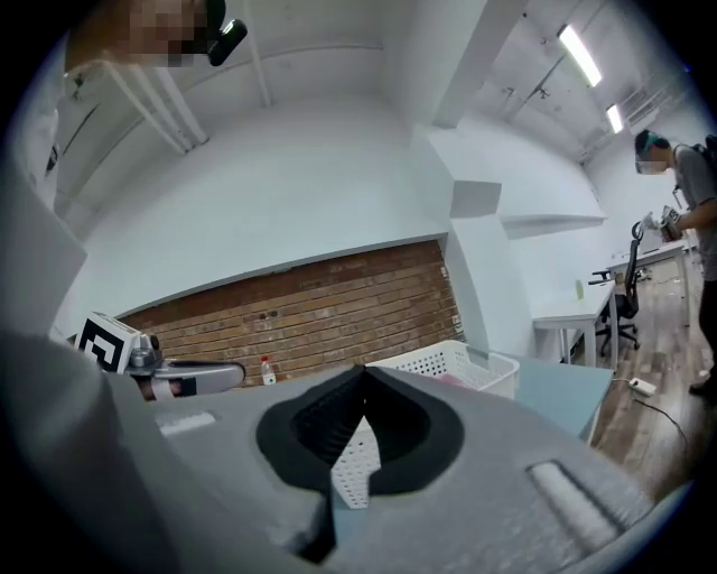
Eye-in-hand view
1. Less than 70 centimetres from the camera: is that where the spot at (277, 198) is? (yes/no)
No.
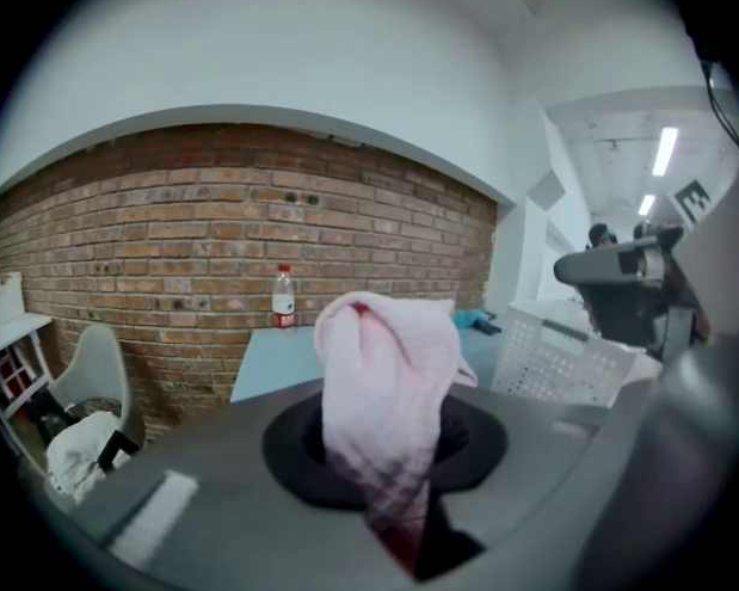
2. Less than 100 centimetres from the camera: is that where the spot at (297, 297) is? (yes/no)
Yes.
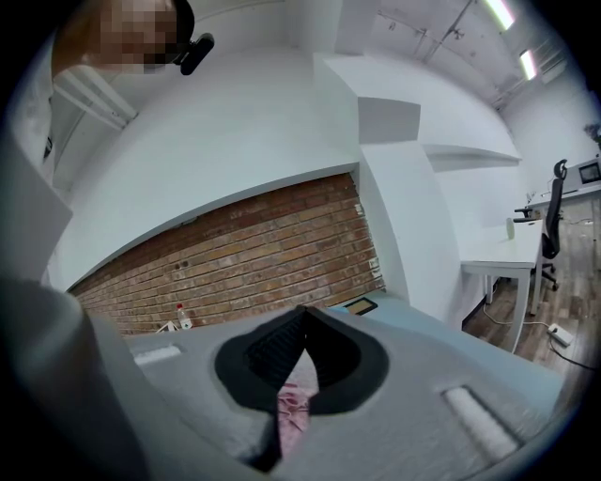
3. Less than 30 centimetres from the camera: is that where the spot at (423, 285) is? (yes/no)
No.
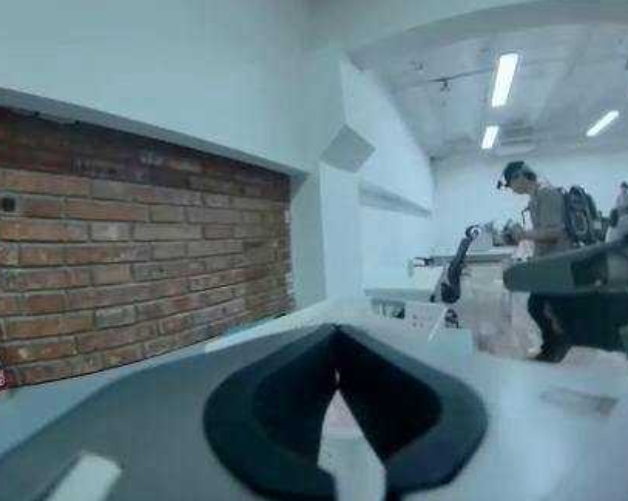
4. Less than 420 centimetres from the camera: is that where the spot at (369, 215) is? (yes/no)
Yes.
